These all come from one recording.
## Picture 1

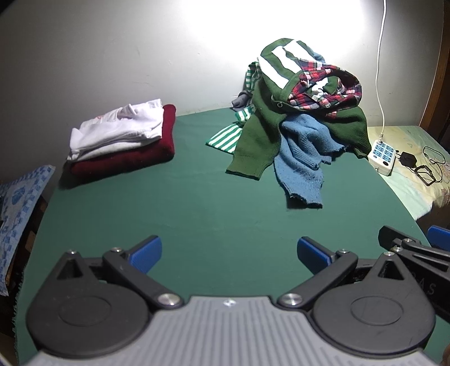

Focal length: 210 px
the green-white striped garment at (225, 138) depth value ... 19.2 inches
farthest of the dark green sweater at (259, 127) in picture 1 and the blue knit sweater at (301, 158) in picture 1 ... the dark green sweater
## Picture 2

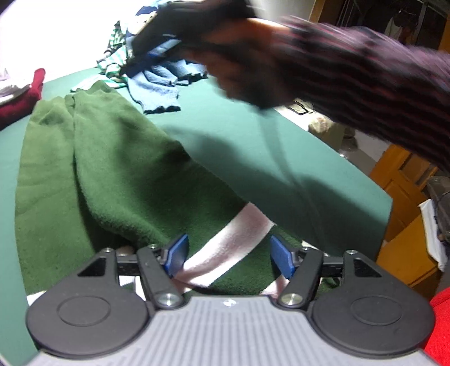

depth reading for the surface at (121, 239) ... 5.8 inches
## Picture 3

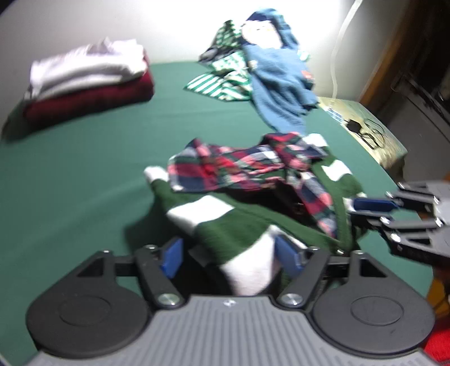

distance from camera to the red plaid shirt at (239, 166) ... 8.3 inches
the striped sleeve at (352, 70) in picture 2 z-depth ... 5.4 inches
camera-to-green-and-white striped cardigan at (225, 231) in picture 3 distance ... 5.6 inches
